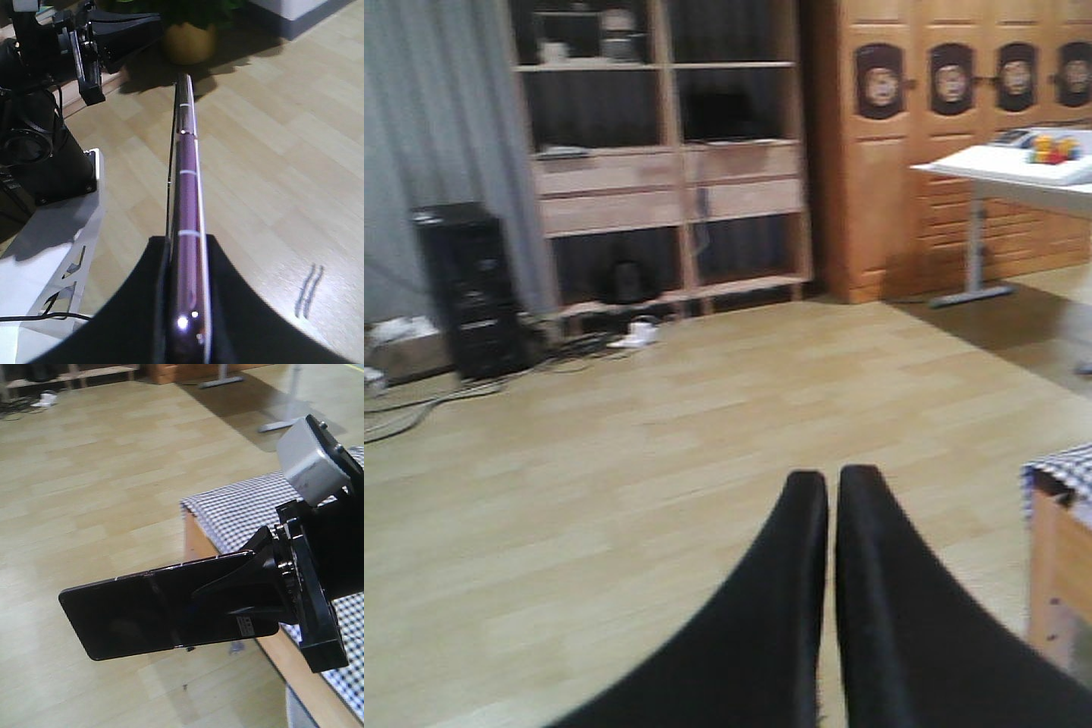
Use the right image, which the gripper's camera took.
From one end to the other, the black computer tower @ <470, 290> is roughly 0.73 meters.
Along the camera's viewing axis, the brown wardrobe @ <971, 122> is 3.77 meters out.
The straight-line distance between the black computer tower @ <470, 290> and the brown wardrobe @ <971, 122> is 2.42 meters.
